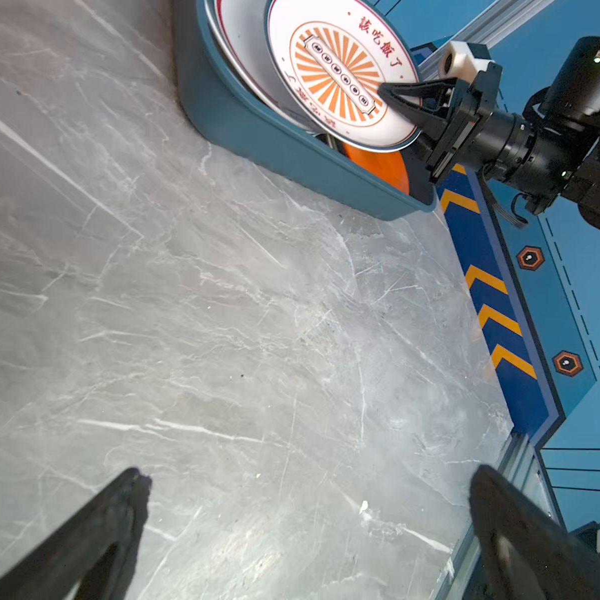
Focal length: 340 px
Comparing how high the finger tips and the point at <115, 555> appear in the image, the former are higher.
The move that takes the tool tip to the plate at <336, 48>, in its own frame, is 1 in to the right, 6 in up and 14 in forward.
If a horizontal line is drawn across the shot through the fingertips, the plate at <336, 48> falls above it.
